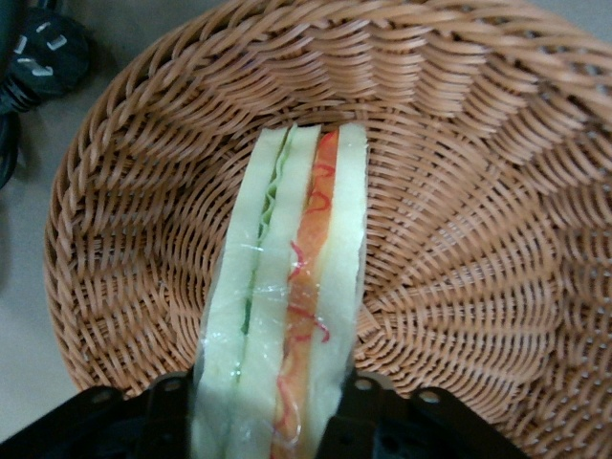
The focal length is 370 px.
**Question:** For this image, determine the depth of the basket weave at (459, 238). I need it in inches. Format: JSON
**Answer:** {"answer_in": 7.0}

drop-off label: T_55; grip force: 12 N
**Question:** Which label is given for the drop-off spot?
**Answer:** The drop-off label is T_55.

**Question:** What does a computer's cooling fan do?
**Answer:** It moves air through the computer to carry heat away from its parts.

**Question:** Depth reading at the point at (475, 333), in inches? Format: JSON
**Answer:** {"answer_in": 7.6}

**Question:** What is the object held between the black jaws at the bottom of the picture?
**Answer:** a wrapped sandwich

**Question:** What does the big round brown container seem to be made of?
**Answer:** It seems to be made of woven wicker or rattan.

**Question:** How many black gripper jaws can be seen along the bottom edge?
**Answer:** There are two black gripper jaws.

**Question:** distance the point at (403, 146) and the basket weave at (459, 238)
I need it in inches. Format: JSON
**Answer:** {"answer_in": 2.0}

